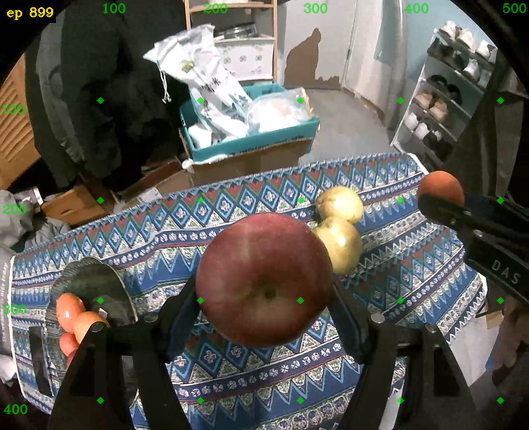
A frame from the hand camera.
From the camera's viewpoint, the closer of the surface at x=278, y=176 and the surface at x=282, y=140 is the surface at x=278, y=176.
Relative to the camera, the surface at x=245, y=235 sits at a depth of 3.4 inches.
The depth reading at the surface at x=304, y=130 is 19.3 inches.
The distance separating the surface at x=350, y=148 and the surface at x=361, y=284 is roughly 37.8 inches.
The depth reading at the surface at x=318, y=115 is 46.6 inches.
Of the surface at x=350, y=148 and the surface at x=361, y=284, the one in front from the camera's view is the surface at x=361, y=284.
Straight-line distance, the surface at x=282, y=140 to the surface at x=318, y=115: 36.0 inches.
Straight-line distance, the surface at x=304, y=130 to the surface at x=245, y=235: 19.3 inches.
